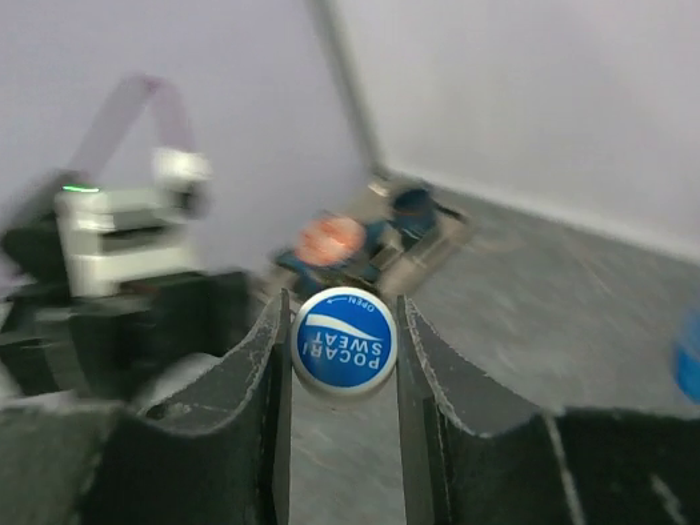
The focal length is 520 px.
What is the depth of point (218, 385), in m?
0.09
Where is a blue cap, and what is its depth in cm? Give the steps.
Location: (344, 341)
Edges: (344, 287), (344, 396)
Size in pixels = 396 - 287 = 109 px
True size ~ 2.8 cm
Distance from the camera = focal length * true size / size in pixels = 520 * 2.8 / 109 = 13.4 cm
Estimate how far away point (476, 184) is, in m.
0.97
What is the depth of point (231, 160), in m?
0.91
